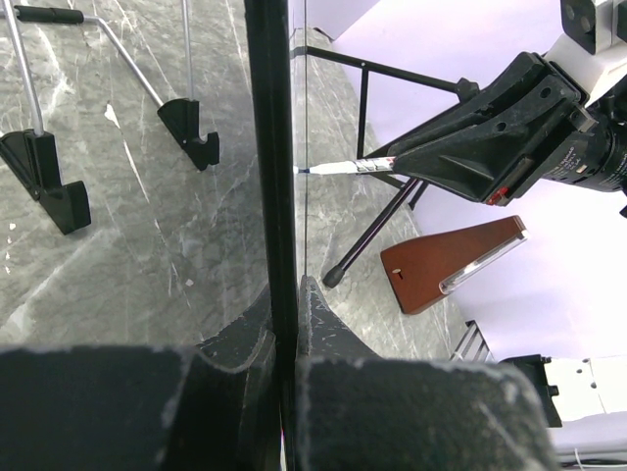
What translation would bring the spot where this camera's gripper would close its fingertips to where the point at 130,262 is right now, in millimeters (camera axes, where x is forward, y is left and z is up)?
(142, 132, -1)

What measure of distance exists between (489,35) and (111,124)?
0.705 meters

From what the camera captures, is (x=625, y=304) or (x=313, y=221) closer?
(x=313, y=221)

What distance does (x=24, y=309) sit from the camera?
228 millimetres

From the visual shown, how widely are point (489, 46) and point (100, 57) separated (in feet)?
2.234

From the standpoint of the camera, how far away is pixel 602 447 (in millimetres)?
697

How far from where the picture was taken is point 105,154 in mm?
311

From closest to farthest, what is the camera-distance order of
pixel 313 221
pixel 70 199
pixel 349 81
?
pixel 70 199, pixel 313 221, pixel 349 81

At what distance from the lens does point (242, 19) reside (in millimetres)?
588

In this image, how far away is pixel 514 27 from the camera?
69.8 cm

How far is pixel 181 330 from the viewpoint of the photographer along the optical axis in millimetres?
300

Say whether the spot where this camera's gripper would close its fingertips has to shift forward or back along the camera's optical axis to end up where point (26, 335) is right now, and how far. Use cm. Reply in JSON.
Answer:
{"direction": "forward", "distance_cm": 7.5}

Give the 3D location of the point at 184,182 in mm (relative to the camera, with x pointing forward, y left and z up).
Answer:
(365, 121, 53)

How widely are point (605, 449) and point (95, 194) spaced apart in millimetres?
911

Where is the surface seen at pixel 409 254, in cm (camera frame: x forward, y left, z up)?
(58.7, -15.0, -2.5)

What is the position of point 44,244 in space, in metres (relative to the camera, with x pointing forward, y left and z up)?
(0.250, 0.177, -0.004)

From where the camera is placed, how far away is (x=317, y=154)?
1.950 ft

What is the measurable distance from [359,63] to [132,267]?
1.509ft

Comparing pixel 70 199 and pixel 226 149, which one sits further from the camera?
pixel 226 149

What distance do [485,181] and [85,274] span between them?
304mm

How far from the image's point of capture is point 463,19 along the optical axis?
0.741m

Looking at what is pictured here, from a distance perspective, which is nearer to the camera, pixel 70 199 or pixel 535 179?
pixel 70 199

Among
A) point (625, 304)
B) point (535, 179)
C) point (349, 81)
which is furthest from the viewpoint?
point (349, 81)

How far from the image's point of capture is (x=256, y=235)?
41.0cm

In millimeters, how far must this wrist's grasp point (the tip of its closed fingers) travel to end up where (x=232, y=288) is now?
221

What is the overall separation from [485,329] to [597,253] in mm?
254

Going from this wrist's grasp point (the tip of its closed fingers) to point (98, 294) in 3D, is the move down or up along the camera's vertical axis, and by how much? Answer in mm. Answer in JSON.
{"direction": "down", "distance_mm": 22}
